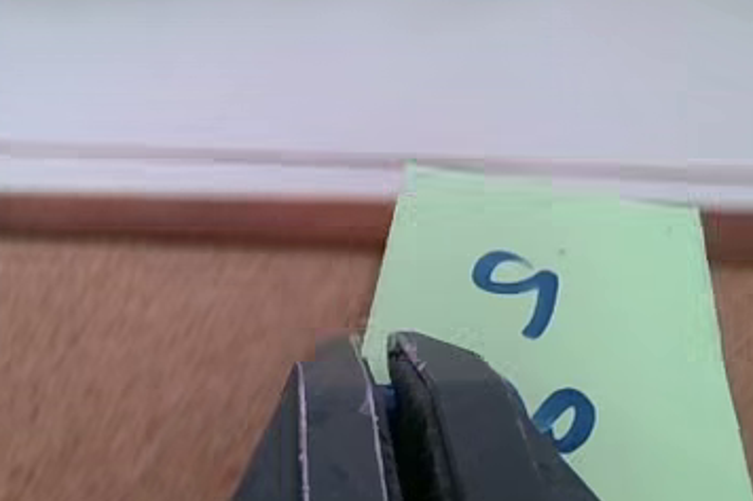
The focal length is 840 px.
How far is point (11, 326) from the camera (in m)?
0.185
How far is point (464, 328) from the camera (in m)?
0.132
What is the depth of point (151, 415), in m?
0.159
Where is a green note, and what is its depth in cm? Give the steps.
Location: (627, 349)
Opposite edges: (371, 320), (729, 396)
Size in pixels = sqrt((729 - 371)^2 + (396 - 320)^2) = 366 px
Physical size ≈ 6.2 cm
Depth = focal length * physical size / size in pixels = 840 * 6.2 / 366 = 14.2 cm
